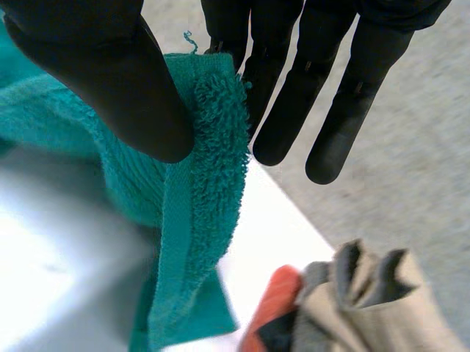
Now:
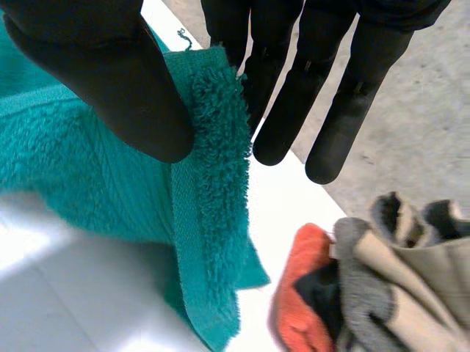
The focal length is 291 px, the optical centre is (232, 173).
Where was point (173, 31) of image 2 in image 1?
hidden
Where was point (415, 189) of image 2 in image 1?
[397, 226]
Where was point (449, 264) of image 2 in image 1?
[374, 326]
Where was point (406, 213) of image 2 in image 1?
[365, 262]
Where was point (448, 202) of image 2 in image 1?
[403, 252]
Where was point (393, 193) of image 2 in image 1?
[356, 242]
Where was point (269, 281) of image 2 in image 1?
[236, 328]
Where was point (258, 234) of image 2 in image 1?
[231, 279]
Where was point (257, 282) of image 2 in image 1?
[223, 330]
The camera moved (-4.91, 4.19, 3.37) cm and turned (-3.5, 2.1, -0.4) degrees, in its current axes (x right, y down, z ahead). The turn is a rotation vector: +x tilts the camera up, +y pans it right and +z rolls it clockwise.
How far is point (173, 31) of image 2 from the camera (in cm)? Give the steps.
Same point in image 1: hidden, so can't triangulate
Depth ~ 63.2 cm
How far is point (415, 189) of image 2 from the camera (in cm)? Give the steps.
Same point in image 1: (397, 226)
Lens distortion: small
Without the rotation = (397, 226) rotated by (3.5, -2.1, 0.4) degrees = (381, 208)
Parallax in x = 381 - 415 = -34 px
Pixels from centre = 381 - 232 = 149 px
Depth = (focal length * move right - pixels from centre * move ahead) / parallax = (291 * (-4.91) - 149 * 3.37) / (-34) = (-1428.81 - 502.13) / (-34) = -1930.94 / (-34) = 56.8 cm
